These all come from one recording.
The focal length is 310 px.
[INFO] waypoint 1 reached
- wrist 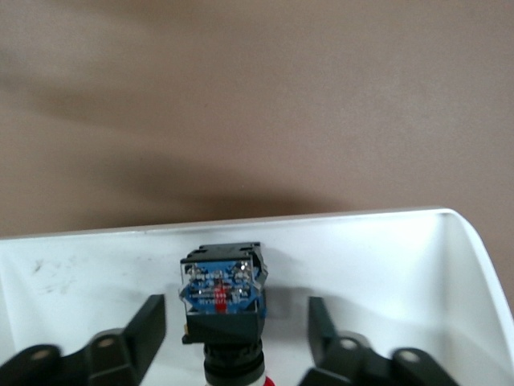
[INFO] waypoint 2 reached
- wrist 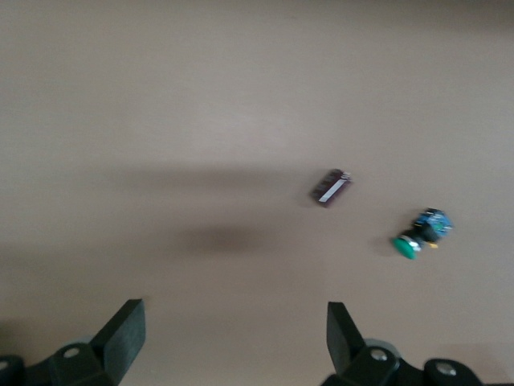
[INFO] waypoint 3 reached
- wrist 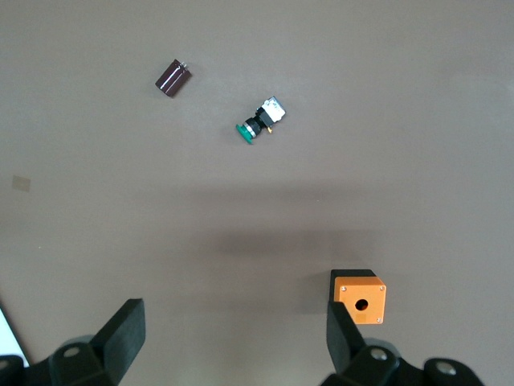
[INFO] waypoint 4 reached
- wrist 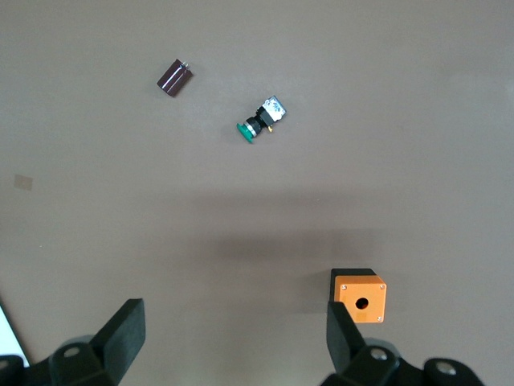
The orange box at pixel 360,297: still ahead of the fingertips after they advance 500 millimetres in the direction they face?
No.

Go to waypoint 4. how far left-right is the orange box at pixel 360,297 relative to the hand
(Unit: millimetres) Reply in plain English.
Lining my fingers up with the orange box at pixel 360,297 takes a sideways move of 183 millimetres right.

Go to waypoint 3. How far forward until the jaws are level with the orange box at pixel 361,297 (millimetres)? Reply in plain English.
Along where the gripper points, the separation between its tips and the orange box at pixel 361,297 is 334 millimetres.

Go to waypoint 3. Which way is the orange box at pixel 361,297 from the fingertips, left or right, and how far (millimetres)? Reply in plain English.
To line the gripper up with the orange box at pixel 361,297, it needs to move 184 millimetres right.

